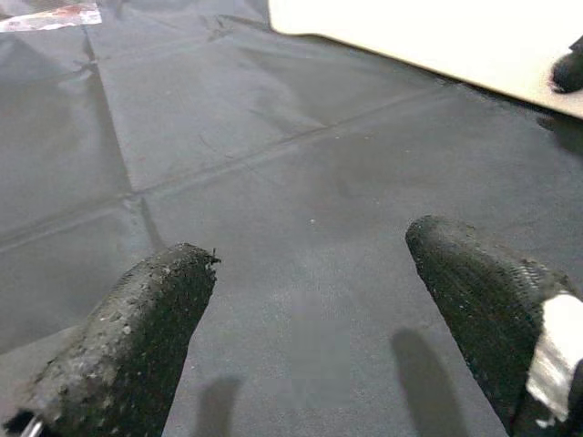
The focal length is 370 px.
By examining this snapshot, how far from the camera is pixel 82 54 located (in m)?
0.348

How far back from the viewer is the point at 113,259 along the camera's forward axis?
0.190 meters

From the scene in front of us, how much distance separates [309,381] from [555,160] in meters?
0.188

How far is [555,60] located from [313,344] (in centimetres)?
22.7

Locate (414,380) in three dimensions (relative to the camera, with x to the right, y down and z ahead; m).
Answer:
(0.046, 0.061, 0.143)

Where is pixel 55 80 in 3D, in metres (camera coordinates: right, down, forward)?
(-0.204, -0.120, 0.318)

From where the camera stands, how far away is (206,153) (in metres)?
0.241

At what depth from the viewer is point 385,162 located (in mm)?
225

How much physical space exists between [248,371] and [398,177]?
0.133 meters

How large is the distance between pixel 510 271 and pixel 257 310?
0.118 m

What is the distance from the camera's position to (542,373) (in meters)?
0.060

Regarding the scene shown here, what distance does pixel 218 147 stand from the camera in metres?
0.245

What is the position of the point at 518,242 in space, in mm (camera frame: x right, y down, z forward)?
(108, 10, 181)

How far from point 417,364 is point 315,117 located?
0.174 m

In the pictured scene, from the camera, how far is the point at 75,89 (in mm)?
306

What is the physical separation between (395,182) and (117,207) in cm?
15.9

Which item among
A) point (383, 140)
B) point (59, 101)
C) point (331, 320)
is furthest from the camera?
point (59, 101)

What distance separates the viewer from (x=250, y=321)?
0.164 metres

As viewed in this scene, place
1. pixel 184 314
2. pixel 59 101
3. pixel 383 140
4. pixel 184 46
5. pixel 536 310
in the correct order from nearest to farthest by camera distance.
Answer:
1. pixel 536 310
2. pixel 184 314
3. pixel 383 140
4. pixel 59 101
5. pixel 184 46

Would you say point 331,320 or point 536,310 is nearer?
point 536,310

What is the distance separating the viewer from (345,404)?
13.9 centimetres

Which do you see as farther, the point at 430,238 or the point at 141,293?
the point at 430,238

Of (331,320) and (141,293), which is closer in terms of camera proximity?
(141,293)
